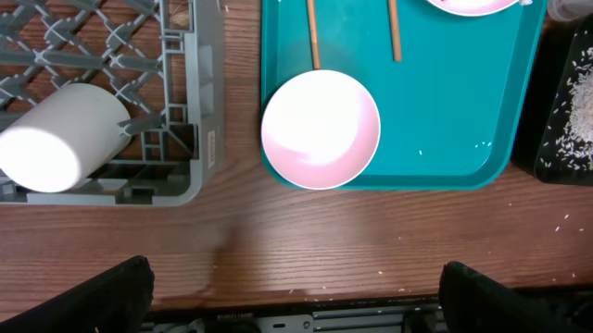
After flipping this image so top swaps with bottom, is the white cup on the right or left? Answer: Left.
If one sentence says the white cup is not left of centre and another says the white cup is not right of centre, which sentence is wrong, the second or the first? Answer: The first.
